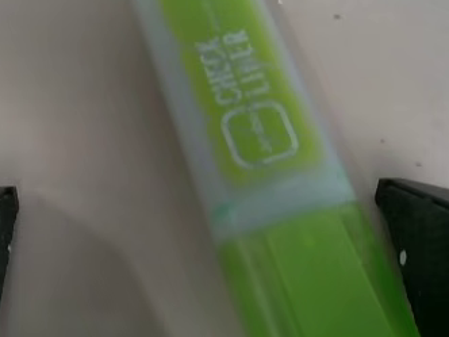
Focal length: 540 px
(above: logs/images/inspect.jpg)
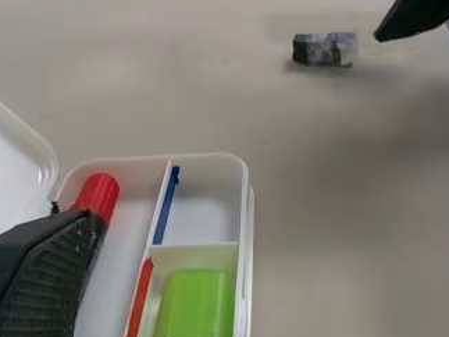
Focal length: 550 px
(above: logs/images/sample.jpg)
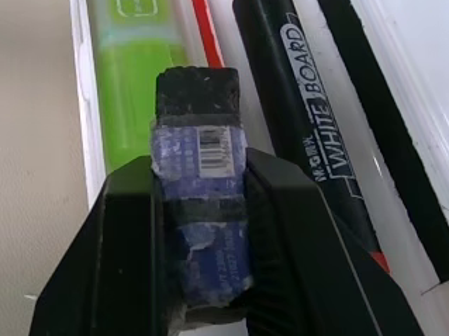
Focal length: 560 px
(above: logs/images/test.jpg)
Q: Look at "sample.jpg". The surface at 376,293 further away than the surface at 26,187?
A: no
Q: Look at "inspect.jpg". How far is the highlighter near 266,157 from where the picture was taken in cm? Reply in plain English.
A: I'd say 9.1 cm.
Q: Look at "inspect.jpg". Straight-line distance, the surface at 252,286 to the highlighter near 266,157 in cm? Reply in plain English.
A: It comes to 2.1 cm.
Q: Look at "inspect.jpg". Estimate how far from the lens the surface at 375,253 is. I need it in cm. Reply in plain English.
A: The camera is 9.0 cm from the surface at 375,253.
